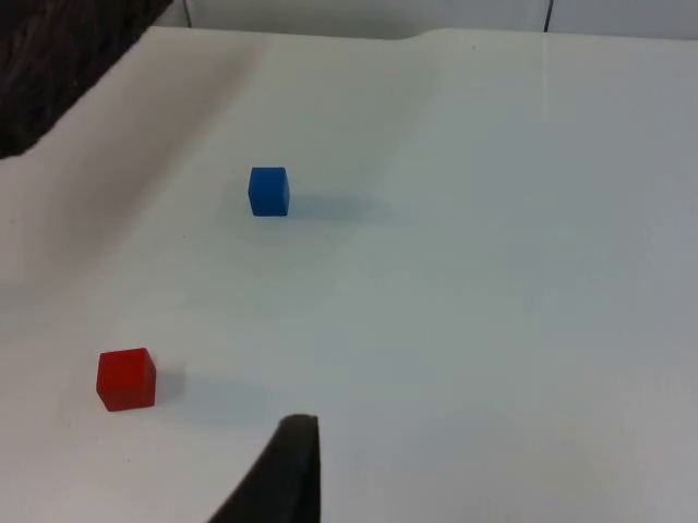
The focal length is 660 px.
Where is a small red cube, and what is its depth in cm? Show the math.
Pixel: (125, 377)
Edges: (122, 349), (129, 409)
Apparent size = √((129 − 122)² + (409 − 349)²) = 60 px
Real size ≈ 3.9 cm
Depth = focal length × real size ÷ apparent size = 660 × 3.9 ÷ 60 = 42.9 cm
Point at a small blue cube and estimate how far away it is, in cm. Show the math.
Pixel: (267, 192)
Edges: (268, 167), (268, 216)
Apparent size = 216 − 167 = 49 px
Real size ≈ 4.0 cm
Depth = focal length × real size ÷ apparent size = 660 × 4.0 ÷ 49 = 53.9 cm
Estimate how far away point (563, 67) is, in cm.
67.6
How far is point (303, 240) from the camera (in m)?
0.530
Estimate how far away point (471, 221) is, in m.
0.539
